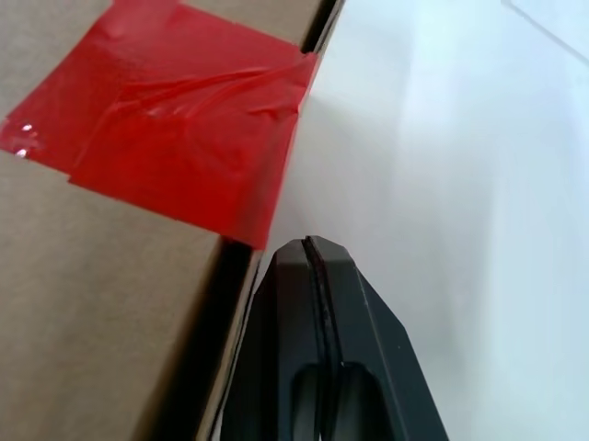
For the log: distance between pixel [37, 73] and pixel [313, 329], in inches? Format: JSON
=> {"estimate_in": 2.9}
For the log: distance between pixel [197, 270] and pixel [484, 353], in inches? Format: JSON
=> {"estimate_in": 4.2}
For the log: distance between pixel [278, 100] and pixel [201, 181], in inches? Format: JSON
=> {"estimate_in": 1.1}
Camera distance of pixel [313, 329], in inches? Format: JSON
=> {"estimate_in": 2.5}
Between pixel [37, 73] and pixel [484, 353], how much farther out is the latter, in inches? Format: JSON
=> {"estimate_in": 1.9}
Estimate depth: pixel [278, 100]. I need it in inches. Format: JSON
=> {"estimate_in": 3.2}
